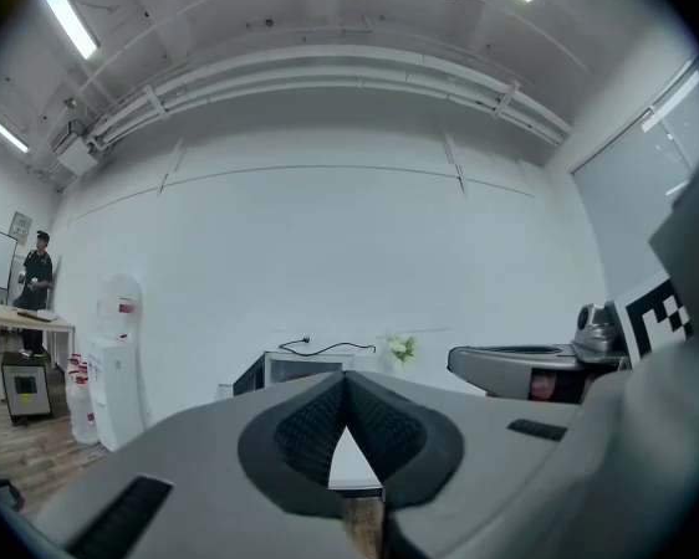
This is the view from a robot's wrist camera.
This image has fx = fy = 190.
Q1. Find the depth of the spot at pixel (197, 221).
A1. 45.0 inches

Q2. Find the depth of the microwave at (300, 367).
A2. 29.2 inches

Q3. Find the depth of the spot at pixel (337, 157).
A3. 50.5 inches

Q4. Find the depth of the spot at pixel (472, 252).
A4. 45.5 inches

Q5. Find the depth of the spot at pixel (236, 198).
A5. 46.7 inches

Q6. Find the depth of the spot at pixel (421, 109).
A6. 58.5 inches

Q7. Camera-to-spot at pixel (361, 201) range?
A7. 47.2 inches

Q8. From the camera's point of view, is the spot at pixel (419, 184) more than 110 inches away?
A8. no

